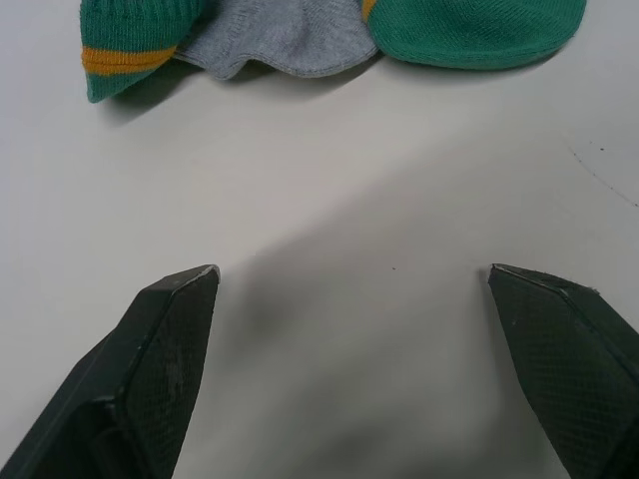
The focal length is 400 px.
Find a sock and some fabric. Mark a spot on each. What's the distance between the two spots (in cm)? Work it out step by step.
Sock: pixel (453, 34), depth ≈ 11.7 cm
Fabric: pixel (303, 37), depth ≈ 12.8 cm
Offset across the image ≈ 4.6 cm
Depth offset = 12.8 − 11.7 = 1.1 cm
Straight-line distance = √(offset across the image² + depth offset²) = √(4.6² + 1.1²) = 4.7 cm
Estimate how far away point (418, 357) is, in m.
0.100
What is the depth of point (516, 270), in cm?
8.8
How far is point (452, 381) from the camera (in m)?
0.095
